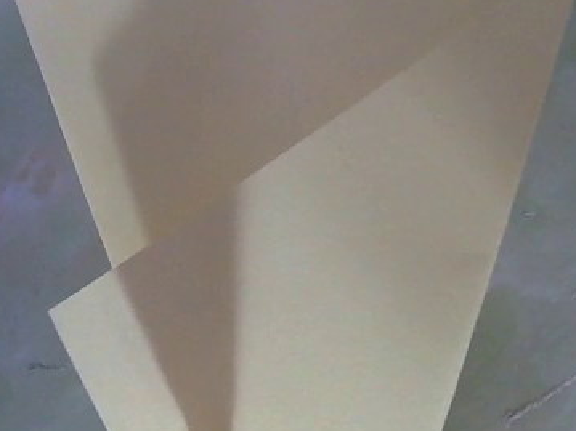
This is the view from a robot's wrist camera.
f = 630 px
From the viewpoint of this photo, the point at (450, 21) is 11.9 centimeters away.
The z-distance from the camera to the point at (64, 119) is 13.7 centimeters.
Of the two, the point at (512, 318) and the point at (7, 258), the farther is the point at (7, 258).
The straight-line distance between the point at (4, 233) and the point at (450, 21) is 10.0 centimeters.
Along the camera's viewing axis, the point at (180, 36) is 13.2 centimeters out.
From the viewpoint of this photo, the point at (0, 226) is 13.7 centimeters away.
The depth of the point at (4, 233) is 13.6 centimeters.
